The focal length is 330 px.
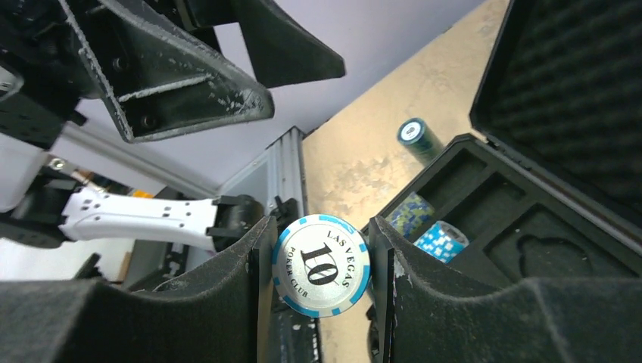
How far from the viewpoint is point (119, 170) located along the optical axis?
0.722 m

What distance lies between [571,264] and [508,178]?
0.092 meters

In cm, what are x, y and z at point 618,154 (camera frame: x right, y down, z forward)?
(23.3, -2.6, 25.9)

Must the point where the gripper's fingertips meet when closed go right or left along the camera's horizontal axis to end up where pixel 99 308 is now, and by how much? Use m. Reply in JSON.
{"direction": "left", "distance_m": 0.022}

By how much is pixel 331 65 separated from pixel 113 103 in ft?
0.436

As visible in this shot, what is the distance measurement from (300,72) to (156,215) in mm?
329

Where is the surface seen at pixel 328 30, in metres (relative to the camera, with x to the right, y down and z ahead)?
(0.003, -0.278, 0.581)

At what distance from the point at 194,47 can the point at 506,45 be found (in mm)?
307

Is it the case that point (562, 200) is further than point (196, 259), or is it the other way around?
point (196, 259)

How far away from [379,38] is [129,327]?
2.131 ft

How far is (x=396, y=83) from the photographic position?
0.585 m

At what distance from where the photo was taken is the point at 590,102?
27.3 cm

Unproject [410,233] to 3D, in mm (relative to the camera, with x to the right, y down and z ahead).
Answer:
(93, 52, 368)

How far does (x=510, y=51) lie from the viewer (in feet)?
1.077

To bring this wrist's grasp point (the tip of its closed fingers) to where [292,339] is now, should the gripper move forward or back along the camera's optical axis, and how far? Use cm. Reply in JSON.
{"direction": "back", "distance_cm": 9.4}

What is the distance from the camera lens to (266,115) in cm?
15.5

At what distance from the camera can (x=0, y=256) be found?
6.865 feet

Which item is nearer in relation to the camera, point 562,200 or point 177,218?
point 562,200

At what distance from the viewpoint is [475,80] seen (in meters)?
0.469

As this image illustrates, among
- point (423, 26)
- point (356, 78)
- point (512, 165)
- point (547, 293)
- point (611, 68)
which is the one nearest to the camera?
point (547, 293)

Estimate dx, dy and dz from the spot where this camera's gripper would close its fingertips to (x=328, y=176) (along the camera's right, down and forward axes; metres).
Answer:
(0.003, -0.034, 0.451)

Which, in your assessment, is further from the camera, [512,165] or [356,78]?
[356,78]

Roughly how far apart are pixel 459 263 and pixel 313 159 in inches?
15.46

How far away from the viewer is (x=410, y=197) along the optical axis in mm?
376

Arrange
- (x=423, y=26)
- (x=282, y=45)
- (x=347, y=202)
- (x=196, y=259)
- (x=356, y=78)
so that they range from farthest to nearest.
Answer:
1. (x=196, y=259)
2. (x=356, y=78)
3. (x=423, y=26)
4. (x=347, y=202)
5. (x=282, y=45)

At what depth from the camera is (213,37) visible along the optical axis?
0.234 metres

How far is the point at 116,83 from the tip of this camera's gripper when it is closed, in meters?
0.124
